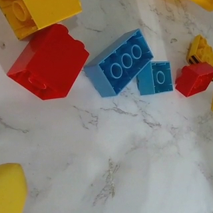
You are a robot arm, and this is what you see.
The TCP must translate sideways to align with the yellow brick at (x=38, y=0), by 6cm left.
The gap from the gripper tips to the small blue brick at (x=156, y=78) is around 17cm.
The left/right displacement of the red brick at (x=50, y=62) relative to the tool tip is 6cm left.
